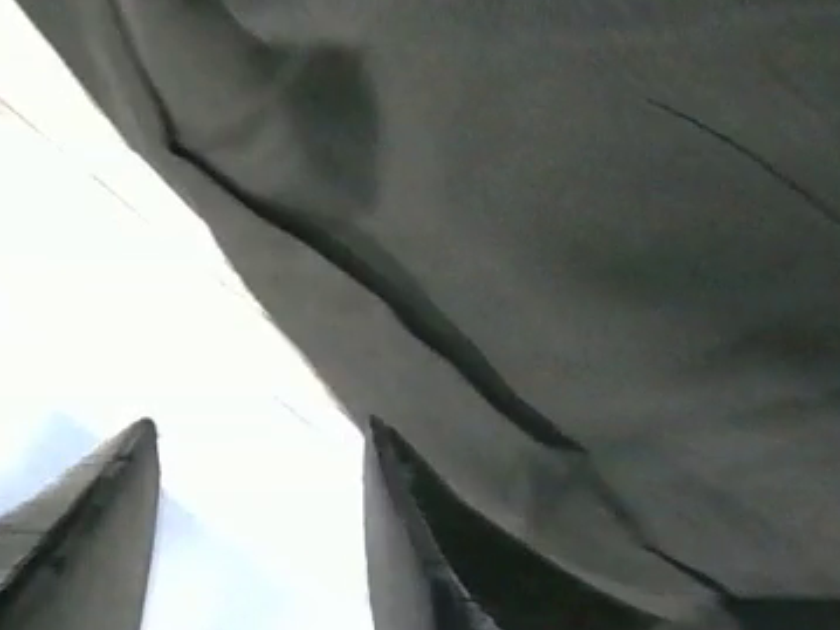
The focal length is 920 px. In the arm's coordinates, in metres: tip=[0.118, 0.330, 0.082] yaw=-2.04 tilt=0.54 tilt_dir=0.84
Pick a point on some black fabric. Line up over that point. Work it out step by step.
Black fabric: at (581, 94)
Where the gripper would land: (436, 216)
Error right in the image ≈ 0.025 m
Error up in the image ≈ 0.035 m
Image right, in the arm's axes = (cos(yaw), sin(yaw)) = (cos(-2.04), sin(-2.04)) = (-0.452, -0.892)
Image up, in the arm's axes = (-sin(yaw), cos(yaw)) = (0.892, -0.452)
Move = error right · image right + error up · image up = 0.025 · (-0.452, -0.892) + 0.035 · (0.892, -0.452) = (0.020, -0.038) m
Goal = tip + move = (0.118, 0.330) + (0.020, -0.038) = (0.138, 0.292) m
Distance to move = √(0.020² + (-0.038)²) = 0.043 m
Already lined up (within 0.02 m)? 0.043 ≥ 0.02, so no
